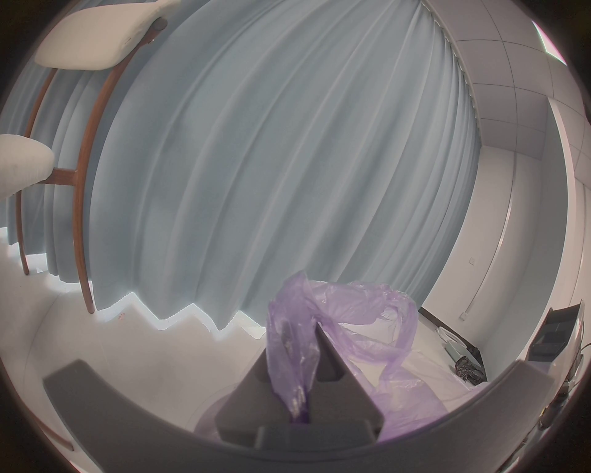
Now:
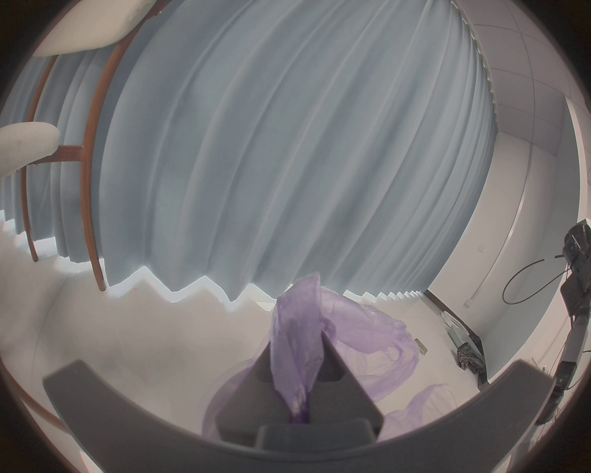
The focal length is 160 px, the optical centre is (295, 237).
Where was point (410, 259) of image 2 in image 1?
[401, 279]
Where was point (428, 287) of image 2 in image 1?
[421, 304]
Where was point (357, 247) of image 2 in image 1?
[347, 271]
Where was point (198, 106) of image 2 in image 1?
[187, 137]
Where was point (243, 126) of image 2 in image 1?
[231, 158]
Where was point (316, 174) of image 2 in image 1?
[303, 204]
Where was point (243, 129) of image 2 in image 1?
[231, 161]
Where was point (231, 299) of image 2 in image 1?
[219, 328]
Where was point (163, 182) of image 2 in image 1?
[152, 211]
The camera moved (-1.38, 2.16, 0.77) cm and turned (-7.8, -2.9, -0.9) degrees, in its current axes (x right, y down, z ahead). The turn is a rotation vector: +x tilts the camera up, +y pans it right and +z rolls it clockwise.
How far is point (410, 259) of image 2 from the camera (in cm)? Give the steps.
In image 1: (401, 279)
Lens distortion: too large to triangulate
Depth ≈ 101.5 cm
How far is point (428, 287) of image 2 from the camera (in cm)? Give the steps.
In image 1: (421, 304)
Lens distortion: too large to triangulate
Depth ≈ 173.9 cm
